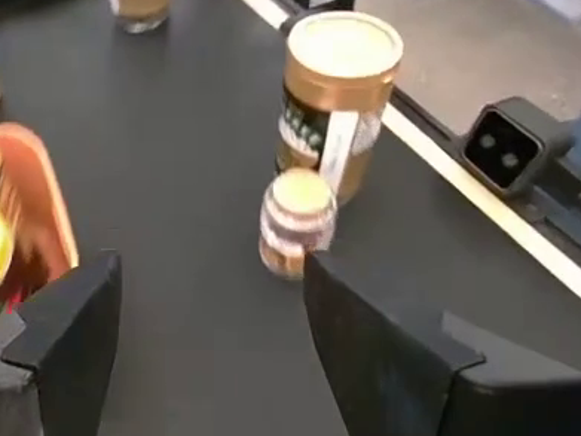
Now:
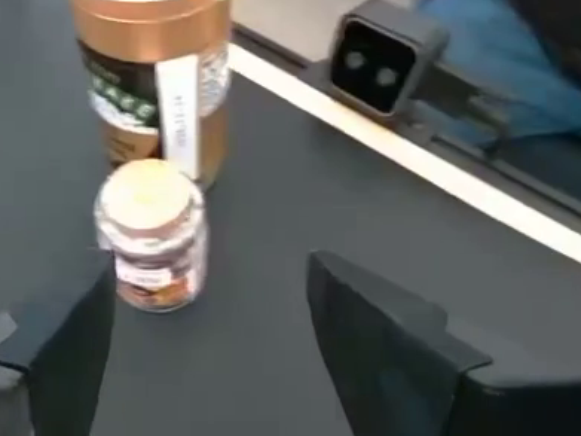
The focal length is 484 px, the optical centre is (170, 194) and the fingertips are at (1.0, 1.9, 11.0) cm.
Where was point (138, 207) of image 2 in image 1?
[293, 197]
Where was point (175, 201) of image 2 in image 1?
[319, 200]
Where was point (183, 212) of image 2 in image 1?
[321, 210]
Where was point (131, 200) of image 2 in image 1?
[290, 191]
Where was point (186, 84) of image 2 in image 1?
[347, 129]
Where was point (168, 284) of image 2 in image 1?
[298, 258]
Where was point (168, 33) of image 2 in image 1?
[343, 96]
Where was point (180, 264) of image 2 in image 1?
[308, 243]
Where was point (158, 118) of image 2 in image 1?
[322, 146]
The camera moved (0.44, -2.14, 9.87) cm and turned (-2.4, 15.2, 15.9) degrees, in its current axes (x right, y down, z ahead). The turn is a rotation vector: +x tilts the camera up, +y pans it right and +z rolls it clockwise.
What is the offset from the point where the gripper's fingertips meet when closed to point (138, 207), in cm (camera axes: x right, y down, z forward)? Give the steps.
Match in image 1: (293, 197)
Lens distortion: small
Without the rotation = (293, 197) rotated by (2.4, -15.2, -15.9) degrees = (157, 162)
Disparity in y = 162 − 207 = -45 px
Pixels from centre = 162 − 194 = -32 px
Depth = (focal length × move down − pixels from centre × move ahead) / disparity = (484 × (-2.14) − (-32) × 9.87) / (-45) = (-1035.76 − (-315.84)) / (-45) = -719.92 / (-45) = 16.0 cm
Right of the camera = (x − centre x) × depth / focal length = (138 − 170) × 16.0 / 484 = -1.1 cm
Down from the camera = (y − centre y) × depth / focal length = (207 − 194) × 16.0 / 484 = 0.4 cm
From the fingertips = (right, down, depth) − fingertips = (-1.1, 0.4, 16.0) − (1.0, 1.9, 11.0) = (-2.1, -1.5, 5.0) cm
Between the fingers? no
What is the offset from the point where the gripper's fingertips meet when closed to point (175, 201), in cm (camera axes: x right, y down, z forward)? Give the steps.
Match in image 1: (319, 200)
Lens distortion: small
Without the rotation = (319, 200) rotated by (2.4, -15.2, -15.9) degrees = (181, 158)
Disparity in y = 158 − 201 = -43 px
Pixels from centre = 158 − 194 = -36 px
Depth = (focal length × move down − pixels from centre × move ahead) / disparity = (484 × (-2.14) − (-36) × 9.87) / (-43) = (-1035.76 − (-355.32)) / (-43) = -680.44 / (-43) = 15.8 cm
Right of the camera = (x − centre x) × depth / focal length = (175 − 170) × 15.8 / 484 = 0.2 cm
Down from the camera = (y − centre y) × depth / focal length = (201 − 194) × 15.8 / 484 = 0.2 cm
From the fingertips = (right, down, depth) − fingertips = (0.2, 0.2, 15.8) − (1.0, 1.9, 11.0) = (-0.8, -1.7, 4.8) cm
Between the fingers? no
